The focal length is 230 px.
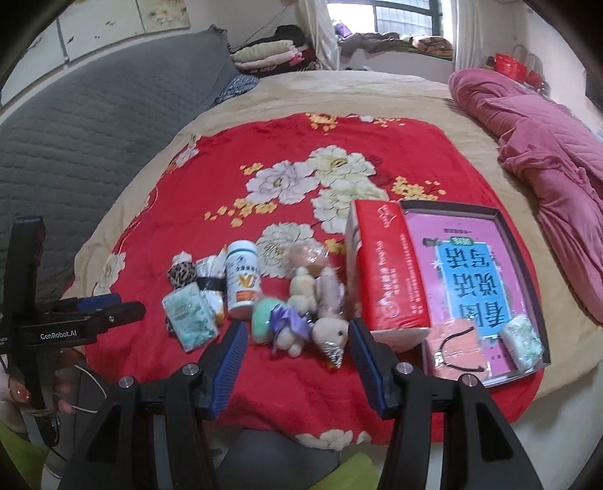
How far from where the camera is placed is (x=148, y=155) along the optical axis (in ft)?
2.385

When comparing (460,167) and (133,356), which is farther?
(460,167)

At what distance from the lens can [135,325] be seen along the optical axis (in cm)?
30.5

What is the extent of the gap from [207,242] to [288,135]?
0.402 meters

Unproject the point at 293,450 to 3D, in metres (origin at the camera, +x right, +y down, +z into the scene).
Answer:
(-0.006, 0.215, 0.201)

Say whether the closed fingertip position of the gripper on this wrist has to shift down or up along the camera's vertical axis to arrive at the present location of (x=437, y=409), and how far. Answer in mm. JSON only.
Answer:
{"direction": "down", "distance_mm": 18}

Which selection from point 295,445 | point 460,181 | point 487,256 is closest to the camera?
point 295,445

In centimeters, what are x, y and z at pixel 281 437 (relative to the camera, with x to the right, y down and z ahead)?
(-2.1, 20.3, 21.5)

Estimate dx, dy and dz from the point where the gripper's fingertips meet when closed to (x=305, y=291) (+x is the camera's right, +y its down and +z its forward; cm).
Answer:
(0.6, -0.3, 13.8)

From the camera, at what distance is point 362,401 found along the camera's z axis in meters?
0.215

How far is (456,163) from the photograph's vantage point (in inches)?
17.60

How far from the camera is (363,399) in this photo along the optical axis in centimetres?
21.6

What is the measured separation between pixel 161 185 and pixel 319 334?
628 mm

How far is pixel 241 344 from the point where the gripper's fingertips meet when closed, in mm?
36

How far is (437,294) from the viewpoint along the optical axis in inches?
11.08

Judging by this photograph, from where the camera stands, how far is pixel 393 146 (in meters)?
0.506

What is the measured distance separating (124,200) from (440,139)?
99.6 cm

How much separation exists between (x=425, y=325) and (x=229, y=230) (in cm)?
35.1

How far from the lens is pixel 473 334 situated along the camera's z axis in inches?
8.83

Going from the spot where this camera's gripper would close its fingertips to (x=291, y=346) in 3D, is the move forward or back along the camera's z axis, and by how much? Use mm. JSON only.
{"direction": "forward", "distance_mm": 114}

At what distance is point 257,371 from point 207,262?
172 mm

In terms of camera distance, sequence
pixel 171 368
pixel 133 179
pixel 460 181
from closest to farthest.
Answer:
pixel 171 368
pixel 460 181
pixel 133 179

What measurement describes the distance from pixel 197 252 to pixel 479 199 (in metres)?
0.585

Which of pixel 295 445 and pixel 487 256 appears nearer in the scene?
pixel 295 445

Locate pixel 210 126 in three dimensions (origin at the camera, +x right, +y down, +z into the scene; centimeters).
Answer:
(-36.2, -55.9, 77.8)

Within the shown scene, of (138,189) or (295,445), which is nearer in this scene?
(295,445)

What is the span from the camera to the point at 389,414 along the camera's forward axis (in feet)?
0.208
